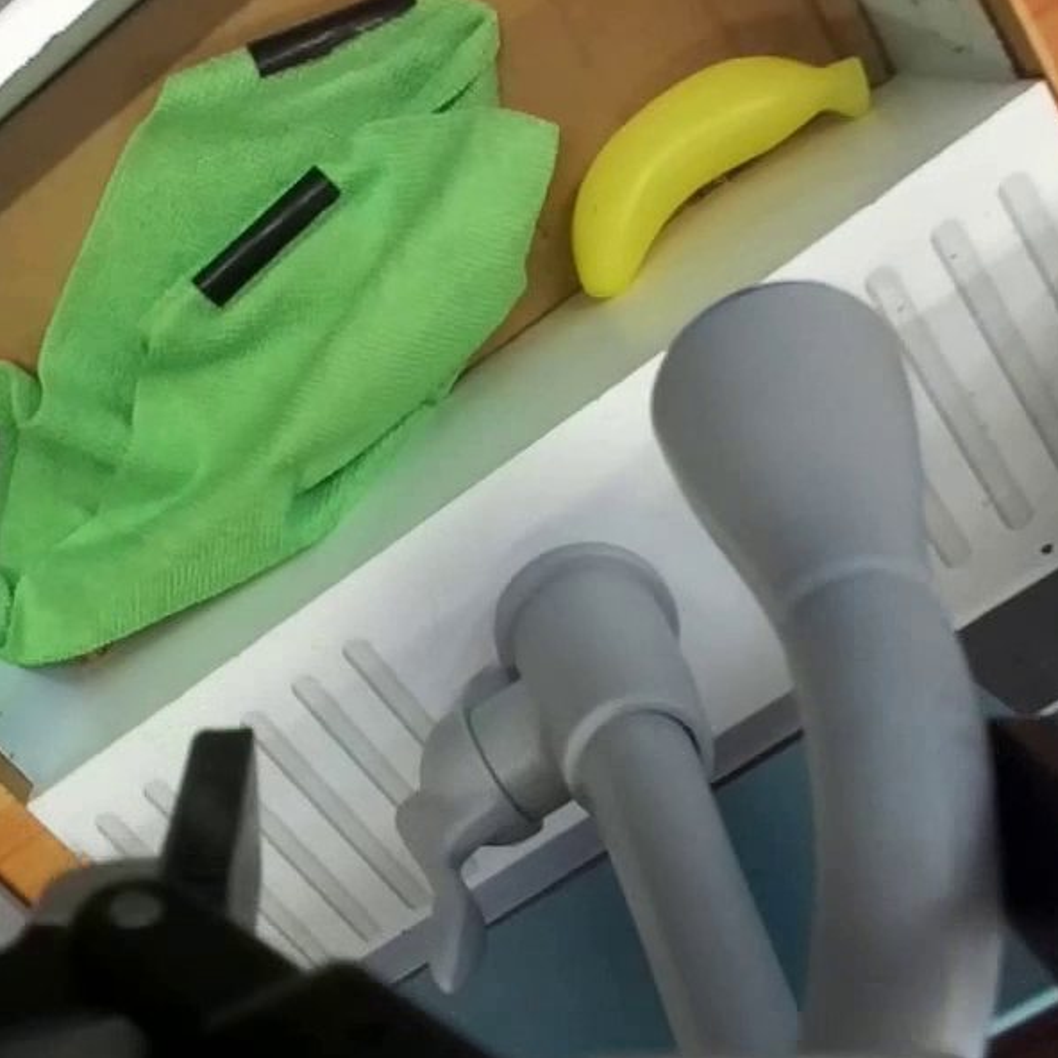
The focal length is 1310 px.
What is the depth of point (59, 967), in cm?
11.1
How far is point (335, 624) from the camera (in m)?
0.36
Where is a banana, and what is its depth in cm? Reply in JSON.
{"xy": [726, 113], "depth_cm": 38.5}
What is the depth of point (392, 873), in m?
0.40
